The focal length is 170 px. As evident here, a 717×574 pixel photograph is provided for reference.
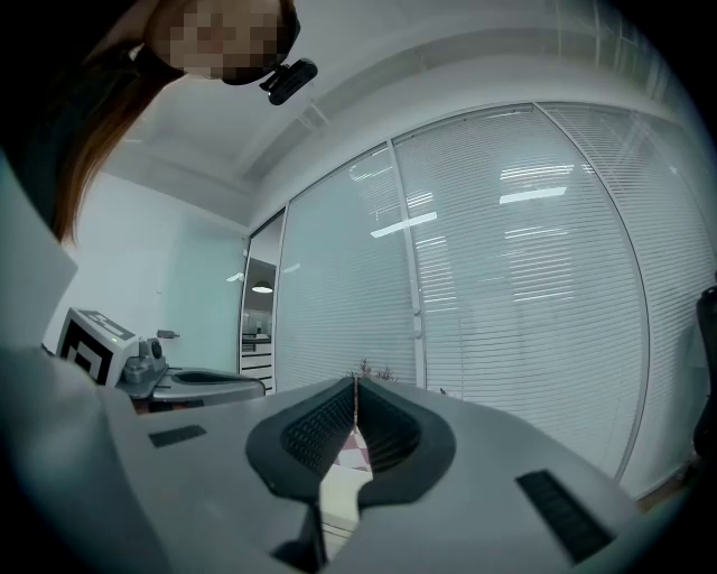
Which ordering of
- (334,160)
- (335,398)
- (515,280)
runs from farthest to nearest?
(334,160) → (515,280) → (335,398)

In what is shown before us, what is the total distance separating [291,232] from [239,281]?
3.474ft

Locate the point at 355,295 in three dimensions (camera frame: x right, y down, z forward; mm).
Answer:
(-16, 18, 885)

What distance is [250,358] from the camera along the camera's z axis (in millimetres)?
2060

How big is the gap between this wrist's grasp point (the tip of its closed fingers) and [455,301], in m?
0.64

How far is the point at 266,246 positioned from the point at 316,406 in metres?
2.47

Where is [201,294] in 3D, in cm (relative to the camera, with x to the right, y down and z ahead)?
(-168.5, 2.4, 142.9)

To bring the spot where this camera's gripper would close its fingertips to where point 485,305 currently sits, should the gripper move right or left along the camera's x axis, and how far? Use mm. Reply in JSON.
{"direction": "right", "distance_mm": 484}

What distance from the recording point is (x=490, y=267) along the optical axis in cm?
56.1

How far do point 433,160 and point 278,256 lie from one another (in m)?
1.34

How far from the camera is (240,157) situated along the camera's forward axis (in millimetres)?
1702

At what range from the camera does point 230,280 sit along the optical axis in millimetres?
1720

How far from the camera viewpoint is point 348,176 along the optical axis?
110.1 centimetres

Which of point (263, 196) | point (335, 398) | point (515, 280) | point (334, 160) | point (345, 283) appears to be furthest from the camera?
point (263, 196)

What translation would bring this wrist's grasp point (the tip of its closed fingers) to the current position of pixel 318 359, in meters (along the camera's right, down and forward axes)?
(-0.228, 0.342, 0.838)

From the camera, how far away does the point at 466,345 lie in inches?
22.28

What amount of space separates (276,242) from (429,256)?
1990 millimetres

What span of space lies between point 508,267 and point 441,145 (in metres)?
0.79

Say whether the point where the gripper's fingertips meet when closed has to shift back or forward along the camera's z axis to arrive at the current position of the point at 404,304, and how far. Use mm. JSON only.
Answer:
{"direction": "forward", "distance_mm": 629}

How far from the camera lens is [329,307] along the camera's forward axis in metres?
0.96

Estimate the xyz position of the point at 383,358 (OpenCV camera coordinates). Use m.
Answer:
(0.114, 0.302, 0.741)

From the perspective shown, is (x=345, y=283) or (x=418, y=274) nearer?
(x=418, y=274)

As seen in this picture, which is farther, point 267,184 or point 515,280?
point 267,184

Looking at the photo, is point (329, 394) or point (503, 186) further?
point (503, 186)

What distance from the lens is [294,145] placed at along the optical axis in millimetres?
1814

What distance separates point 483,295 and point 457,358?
0.26 metres

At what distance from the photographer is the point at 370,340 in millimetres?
794
